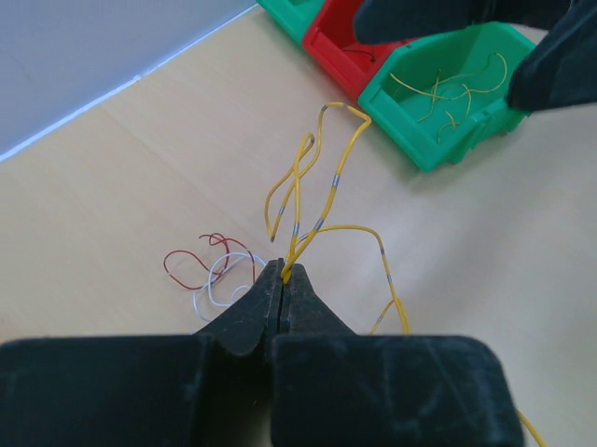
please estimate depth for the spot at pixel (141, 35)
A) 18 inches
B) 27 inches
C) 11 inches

A

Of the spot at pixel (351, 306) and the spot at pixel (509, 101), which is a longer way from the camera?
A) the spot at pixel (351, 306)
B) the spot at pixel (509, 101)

A

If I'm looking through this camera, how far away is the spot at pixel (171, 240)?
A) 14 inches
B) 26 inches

A

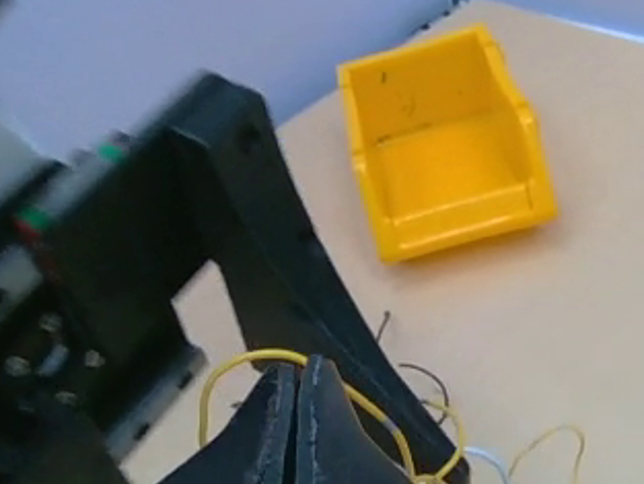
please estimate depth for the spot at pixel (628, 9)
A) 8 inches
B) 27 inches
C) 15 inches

B

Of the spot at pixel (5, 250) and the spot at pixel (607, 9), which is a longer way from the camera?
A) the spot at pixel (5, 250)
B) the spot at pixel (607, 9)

B

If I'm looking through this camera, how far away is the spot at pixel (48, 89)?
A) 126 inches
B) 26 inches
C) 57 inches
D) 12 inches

B

